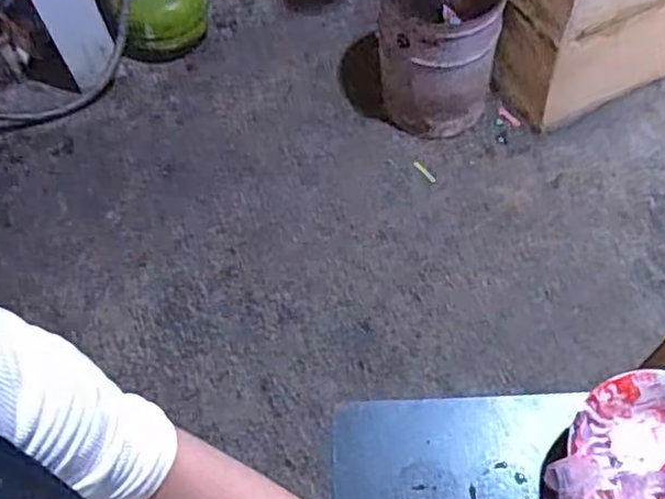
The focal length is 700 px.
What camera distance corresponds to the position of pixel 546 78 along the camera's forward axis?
5.494ft

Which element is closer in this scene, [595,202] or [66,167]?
[595,202]

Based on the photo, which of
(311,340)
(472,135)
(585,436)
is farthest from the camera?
(472,135)

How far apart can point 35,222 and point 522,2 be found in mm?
1211

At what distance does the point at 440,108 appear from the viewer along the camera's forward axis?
67.71 inches

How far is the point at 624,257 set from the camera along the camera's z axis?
1.534m

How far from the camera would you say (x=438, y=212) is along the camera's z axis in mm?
1631

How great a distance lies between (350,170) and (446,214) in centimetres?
27.2

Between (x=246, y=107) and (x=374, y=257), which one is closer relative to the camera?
(x=374, y=257)

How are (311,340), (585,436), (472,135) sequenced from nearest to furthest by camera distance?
(585,436) < (311,340) < (472,135)

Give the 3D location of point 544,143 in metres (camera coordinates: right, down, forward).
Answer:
(0.516, -0.256, 1.711)

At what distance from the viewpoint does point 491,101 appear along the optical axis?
171.1 centimetres

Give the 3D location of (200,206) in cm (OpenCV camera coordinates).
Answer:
(-32.0, -10.4, 172.9)

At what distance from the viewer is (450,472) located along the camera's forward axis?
2.049ft

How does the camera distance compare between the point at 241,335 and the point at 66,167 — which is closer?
the point at 241,335

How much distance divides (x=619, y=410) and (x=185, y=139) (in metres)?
1.453

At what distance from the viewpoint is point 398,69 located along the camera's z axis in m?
1.612

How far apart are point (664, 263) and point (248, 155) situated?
102.3 centimetres

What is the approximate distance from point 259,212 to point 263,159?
0.176 metres

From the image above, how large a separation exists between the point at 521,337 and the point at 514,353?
0.040m

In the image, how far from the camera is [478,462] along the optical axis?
627mm

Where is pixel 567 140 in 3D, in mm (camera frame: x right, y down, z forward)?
(573, -264, 1712)

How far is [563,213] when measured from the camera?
63.27 inches
